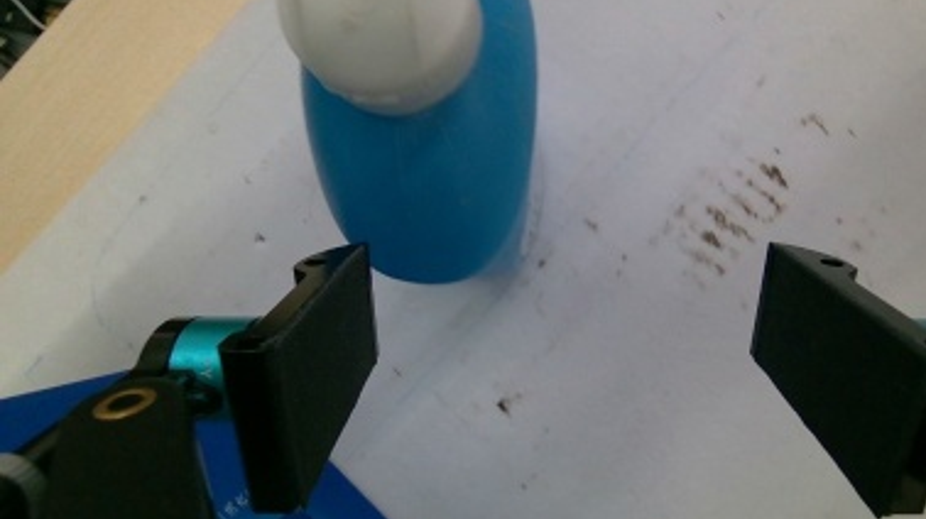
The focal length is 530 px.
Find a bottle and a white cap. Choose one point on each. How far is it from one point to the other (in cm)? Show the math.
Bottle: pixel (412, 42), depth ≈ 8.2 cm
White cap: pixel (380, 25), depth ≈ 7.9 cm
Difference across the image ≈ 0.5 cm
Depth difference = 8.2 - 7.9 = 0.3 cm
Straight-line distance = √(difference across the image² + depth difference²) = √(0.5² + 0.3²) = 0.6 cm
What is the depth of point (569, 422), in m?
0.273
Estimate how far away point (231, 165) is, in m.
0.282
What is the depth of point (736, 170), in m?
0.269
